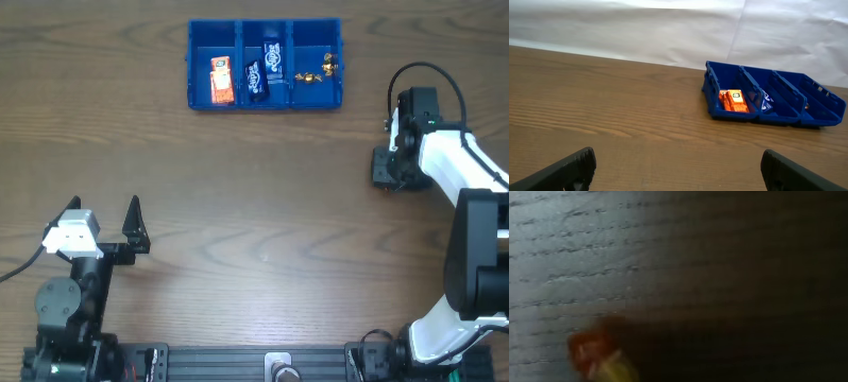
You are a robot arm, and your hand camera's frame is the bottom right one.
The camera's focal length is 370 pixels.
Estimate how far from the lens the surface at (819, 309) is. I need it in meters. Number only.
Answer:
0.088
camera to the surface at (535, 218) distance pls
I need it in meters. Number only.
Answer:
0.079
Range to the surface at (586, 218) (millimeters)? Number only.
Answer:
79
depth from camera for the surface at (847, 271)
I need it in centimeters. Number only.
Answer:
8.5
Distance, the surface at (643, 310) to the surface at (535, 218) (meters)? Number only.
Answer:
0.032
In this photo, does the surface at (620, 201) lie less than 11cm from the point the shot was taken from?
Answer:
Yes
